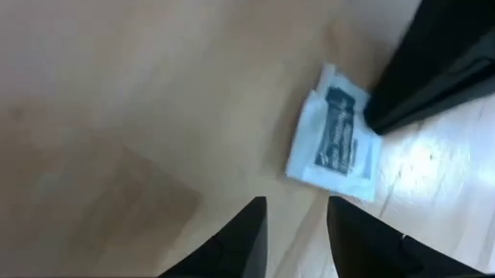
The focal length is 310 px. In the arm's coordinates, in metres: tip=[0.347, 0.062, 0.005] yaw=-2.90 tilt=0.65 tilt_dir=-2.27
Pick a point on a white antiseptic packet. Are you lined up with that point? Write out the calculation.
White antiseptic packet: pixel (332, 162)
Going straight down, the gripper lands at: (278, 208)
Offset right in the image ~ 0.026 m
Offset up in the image ~ 0.018 m
Image right, in the arm's axes = (cos(yaw), sin(yaw)) = (cos(-2.90), sin(-2.90)) = (-0.971, -0.239)
Image up, in the arm's axes = (-sin(yaw), cos(yaw)) = (0.239, -0.971)
Move = offset right * image right + offset up * image up = 0.026 * (-0.971, -0.239) + 0.018 * (0.239, -0.971) = (-0.021, -0.024) m
Goal = tip + move = (0.347, 0.062) + (-0.021, -0.024) = (0.326, 0.038) m
Length of the move = sqrt((-0.021)**2 + (-0.024)**2) = 0.032 m
Lined up (within 0.02 m)? 0.032 >= 0.02, so no
